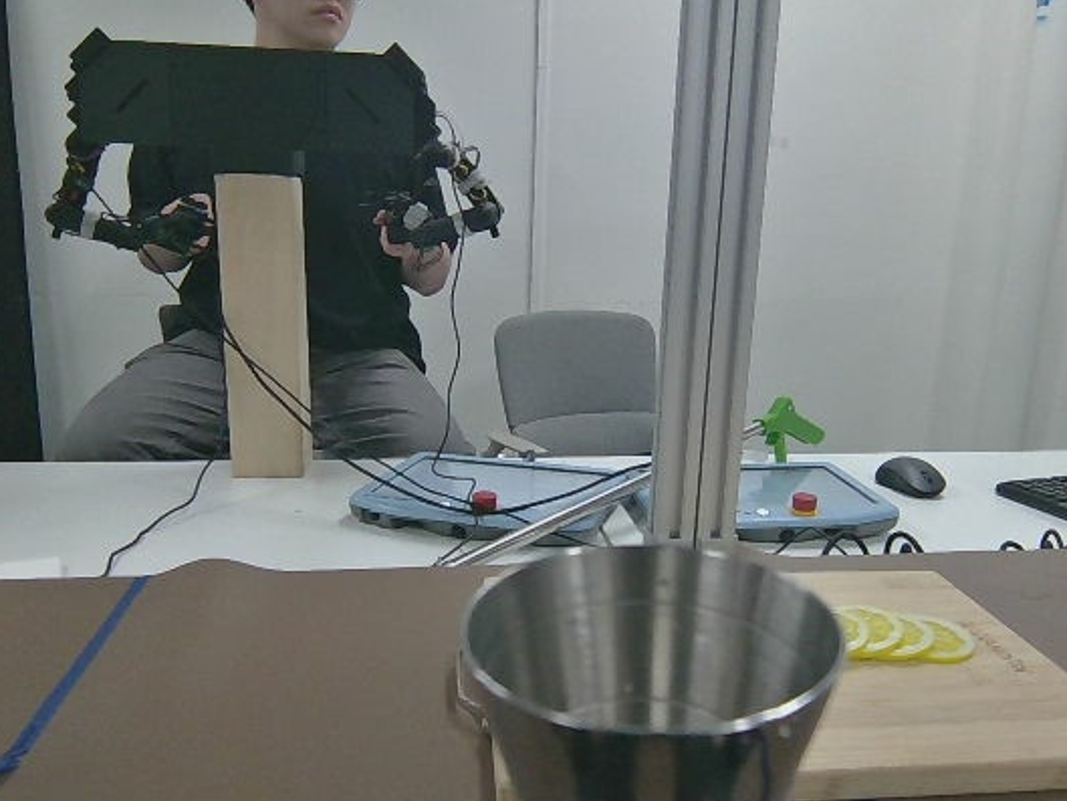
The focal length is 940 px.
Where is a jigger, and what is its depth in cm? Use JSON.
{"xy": [652, 684], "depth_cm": 20.5}
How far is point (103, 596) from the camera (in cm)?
63.6
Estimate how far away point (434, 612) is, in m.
0.626
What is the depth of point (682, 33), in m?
0.624
